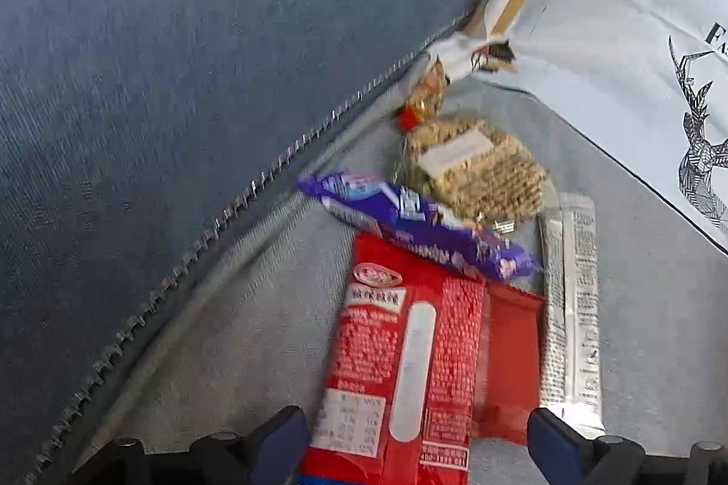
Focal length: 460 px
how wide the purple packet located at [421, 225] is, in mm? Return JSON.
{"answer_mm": 23}

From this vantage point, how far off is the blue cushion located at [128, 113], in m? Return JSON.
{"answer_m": 0.08}

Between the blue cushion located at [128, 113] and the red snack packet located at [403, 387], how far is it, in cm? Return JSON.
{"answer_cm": 13}

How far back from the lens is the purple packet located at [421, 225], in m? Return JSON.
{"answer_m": 0.19}

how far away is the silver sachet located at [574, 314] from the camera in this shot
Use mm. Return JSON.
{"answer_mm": 224}

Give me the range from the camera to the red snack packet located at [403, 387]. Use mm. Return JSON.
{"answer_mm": 166}

